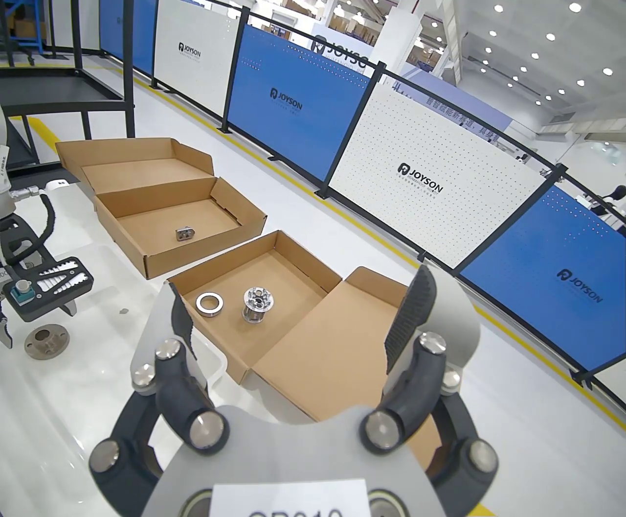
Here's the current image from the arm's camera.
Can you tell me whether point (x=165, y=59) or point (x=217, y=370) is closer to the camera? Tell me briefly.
I'd say point (x=217, y=370).
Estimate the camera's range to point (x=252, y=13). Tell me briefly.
1.069 meters.
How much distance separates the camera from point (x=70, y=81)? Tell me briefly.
About 0.541 meters.
